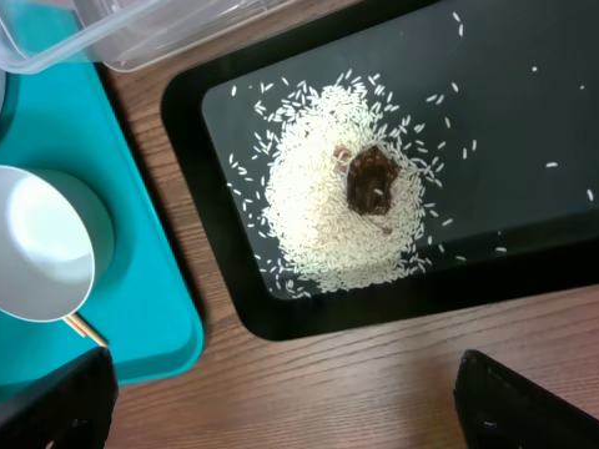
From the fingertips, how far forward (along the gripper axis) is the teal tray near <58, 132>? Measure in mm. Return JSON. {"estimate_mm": 234}
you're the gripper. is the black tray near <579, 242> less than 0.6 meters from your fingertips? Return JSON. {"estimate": true}
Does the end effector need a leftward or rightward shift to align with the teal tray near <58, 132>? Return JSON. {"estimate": "left"}
